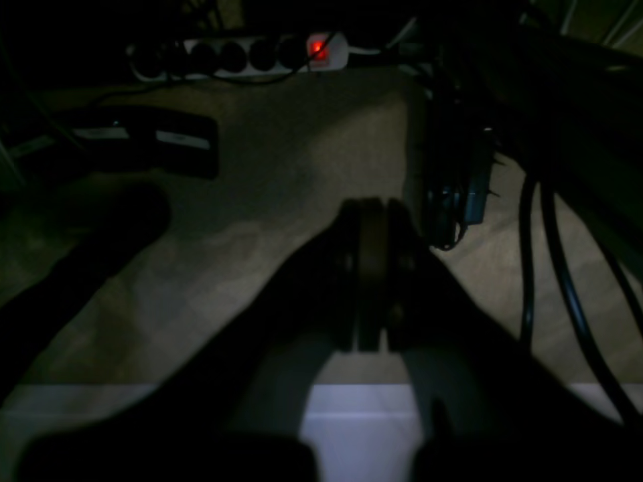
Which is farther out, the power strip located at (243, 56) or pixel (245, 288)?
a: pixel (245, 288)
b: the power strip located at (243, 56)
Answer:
a
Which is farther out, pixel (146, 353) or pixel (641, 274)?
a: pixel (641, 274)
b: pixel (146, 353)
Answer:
b
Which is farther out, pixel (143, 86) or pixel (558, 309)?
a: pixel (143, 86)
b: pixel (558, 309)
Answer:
b
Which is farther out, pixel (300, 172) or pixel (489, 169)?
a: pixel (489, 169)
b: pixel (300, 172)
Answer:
b
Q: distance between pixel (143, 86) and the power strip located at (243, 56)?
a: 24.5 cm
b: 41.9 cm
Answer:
a
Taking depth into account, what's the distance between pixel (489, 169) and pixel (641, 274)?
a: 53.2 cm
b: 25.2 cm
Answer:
a
